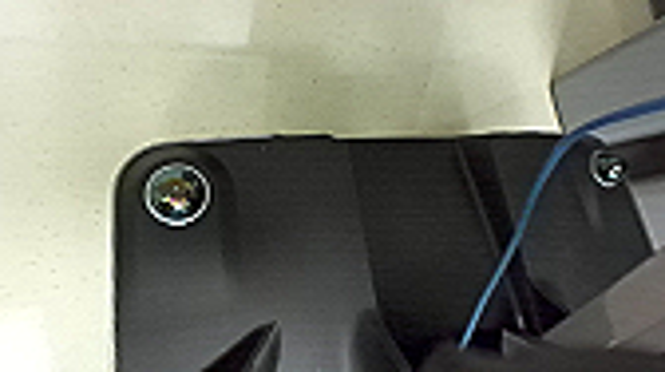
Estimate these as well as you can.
Quick check: how far is the spot at pixel (409,81) from the spot at pixel (132,235) in mm? No need to be exact.
Answer: approximately 643mm
Out of the spot at pixel (409,81) and the spot at pixel (57,45), which is closer in?
Answer: the spot at pixel (57,45)
Depth estimate for the spot at pixel (350,100), please. In mm, please. No need to be exact.
Answer: approximately 725mm
Estimate how far from the lens the spot at pixel (370,354) is. In mm, please. No need to be exact.
Answer: approximately 321mm
Estimate the true distance between the spot at pixel (370,354) and the spot at pixel (57,45). In mm, please. No need to be exact.
Answer: approximately 654mm
depth of the spot at pixel (322,290)
In mm, please. No need to be exact.
Answer: approximately 333mm
Depth reading at the spot at pixel (132,235) in mm? No need to be exact.
Answer: approximately 301mm
